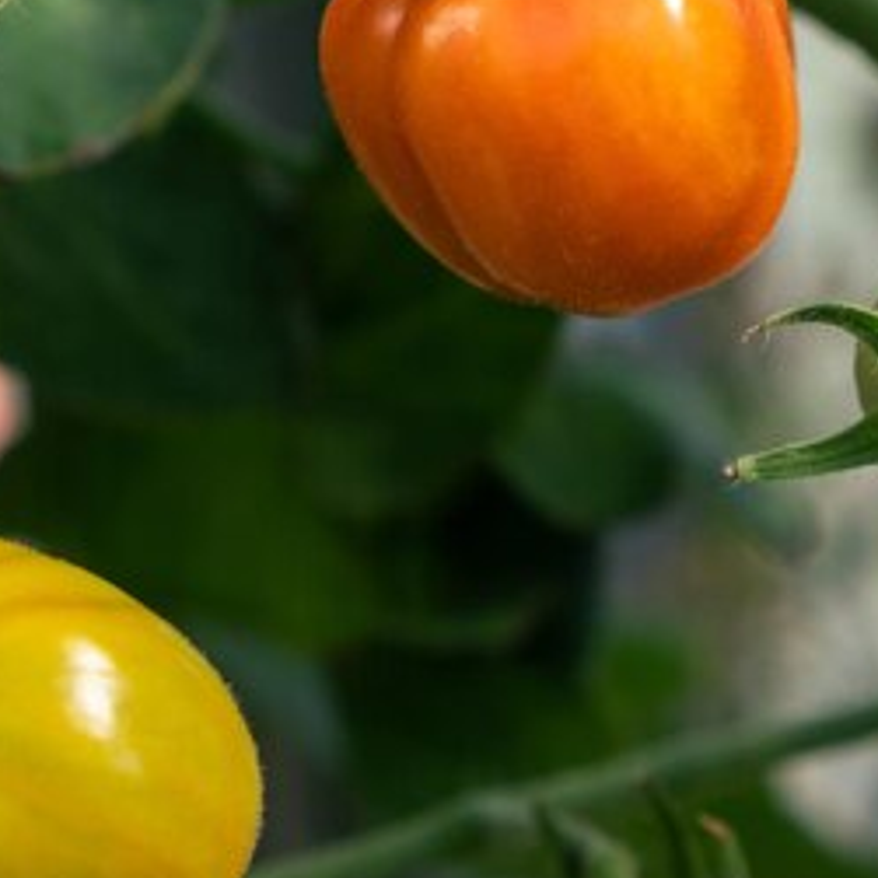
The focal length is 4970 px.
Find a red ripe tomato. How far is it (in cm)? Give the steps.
Pixel: (578, 92)
Edge pixels: (348, 141), (788, 47)
Apparent size = √((788 - 348)² + (141 - 47)²) = 450 px
Actual size ≈ 4.8 cm
Depth = focal length × actual size / apparent size = 4970 × 4.8 / 450 = 53.0 cm
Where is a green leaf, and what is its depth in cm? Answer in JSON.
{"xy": [36, 61], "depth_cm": 70.4}
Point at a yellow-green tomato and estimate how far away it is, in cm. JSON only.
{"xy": [64, 785], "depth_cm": 53.2}
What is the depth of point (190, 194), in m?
0.87
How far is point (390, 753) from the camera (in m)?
0.94
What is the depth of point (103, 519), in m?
0.94
